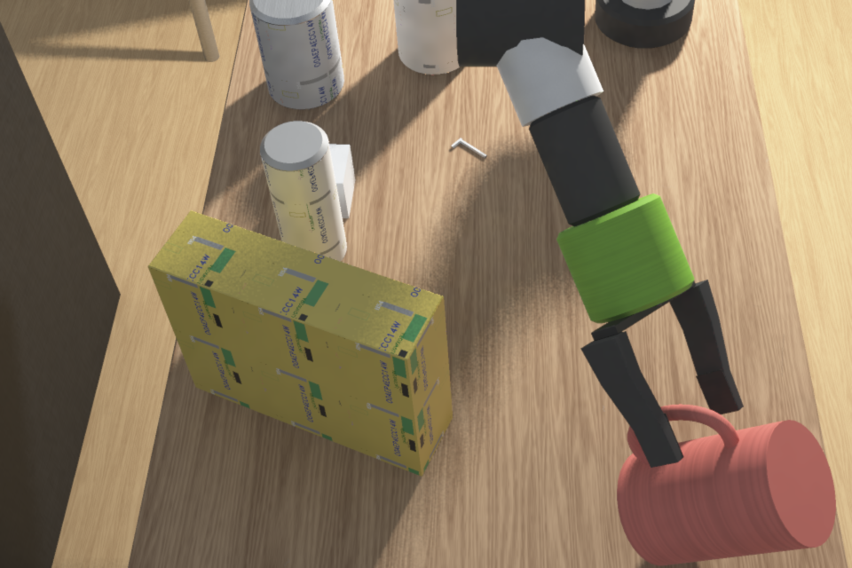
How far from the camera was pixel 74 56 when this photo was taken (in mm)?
2174

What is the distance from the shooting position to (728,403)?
0.78m

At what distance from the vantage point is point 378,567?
81.1 centimetres

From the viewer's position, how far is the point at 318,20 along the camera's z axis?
1.02 m

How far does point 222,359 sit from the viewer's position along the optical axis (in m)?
0.85

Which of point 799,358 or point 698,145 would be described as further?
point 698,145

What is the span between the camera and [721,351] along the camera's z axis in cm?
77.7

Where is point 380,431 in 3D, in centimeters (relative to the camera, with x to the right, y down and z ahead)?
(-3.3, 10.6, 82.5)

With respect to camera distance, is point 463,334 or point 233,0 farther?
point 233,0

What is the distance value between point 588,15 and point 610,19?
0.05m

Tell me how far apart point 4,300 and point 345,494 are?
72.4 centimetres

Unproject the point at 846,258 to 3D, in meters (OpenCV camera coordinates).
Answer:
(0.647, -0.039, 1.777)

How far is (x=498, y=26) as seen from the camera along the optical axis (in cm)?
71.3

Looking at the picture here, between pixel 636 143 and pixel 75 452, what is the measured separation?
3.174 ft

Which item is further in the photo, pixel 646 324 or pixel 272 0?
pixel 272 0

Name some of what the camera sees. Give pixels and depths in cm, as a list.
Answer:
- box [309,339]: 76.7 cm

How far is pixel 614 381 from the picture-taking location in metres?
0.71

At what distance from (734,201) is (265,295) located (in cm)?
44.6
